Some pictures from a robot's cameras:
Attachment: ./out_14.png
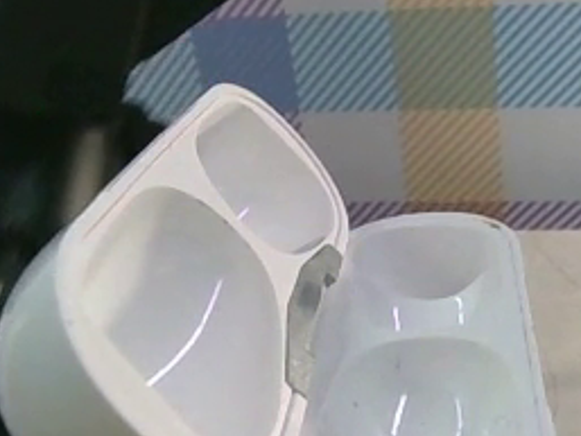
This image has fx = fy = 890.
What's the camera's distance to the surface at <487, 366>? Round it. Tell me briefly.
The surface at <487, 366> is at a depth of 7 cm.
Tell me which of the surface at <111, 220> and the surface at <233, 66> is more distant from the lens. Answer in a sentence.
Between the surface at <233, 66> and the surface at <111, 220>, the one that lies farther from the camera is the surface at <233, 66>.
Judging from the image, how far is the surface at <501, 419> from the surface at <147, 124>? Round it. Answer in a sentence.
Going straight from the surface at <501, 419> to the surface at <147, 124> covers 21 cm.
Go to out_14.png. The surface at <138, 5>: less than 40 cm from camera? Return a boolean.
True
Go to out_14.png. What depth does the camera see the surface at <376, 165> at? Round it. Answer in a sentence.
Measured from the camera, the surface at <376, 165> is 80 cm away.
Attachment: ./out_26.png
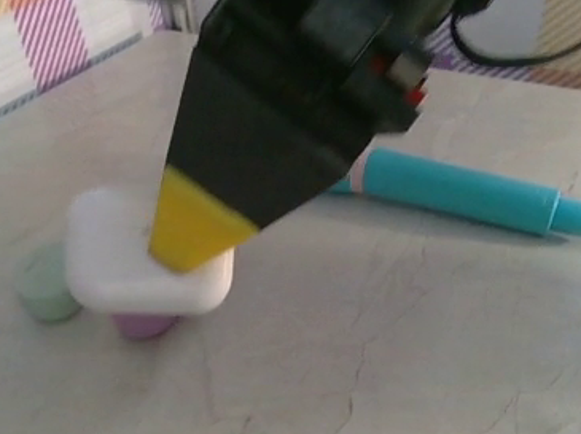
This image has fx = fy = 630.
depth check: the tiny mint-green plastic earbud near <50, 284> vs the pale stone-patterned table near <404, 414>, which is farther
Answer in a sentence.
Measured from the camera, the farther of the tiny mint-green plastic earbud near <50, 284> and the pale stone-patterned table near <404, 414> is the tiny mint-green plastic earbud.
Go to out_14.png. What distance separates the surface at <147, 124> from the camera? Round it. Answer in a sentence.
Seen from the camera, the surface at <147, 124> lies at a depth of 26 cm.
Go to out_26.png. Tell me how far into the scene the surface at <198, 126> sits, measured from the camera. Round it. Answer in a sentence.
The estimated depth of the surface at <198, 126> from the camera is 19 cm.
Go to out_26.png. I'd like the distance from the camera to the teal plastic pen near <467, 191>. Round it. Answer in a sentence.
By my estimate, the teal plastic pen near <467, 191> is 44 cm from the camera.
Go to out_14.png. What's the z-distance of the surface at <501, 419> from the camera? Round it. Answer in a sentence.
Relative to the camera, the surface at <501, 419> sits at a depth of 6 cm.
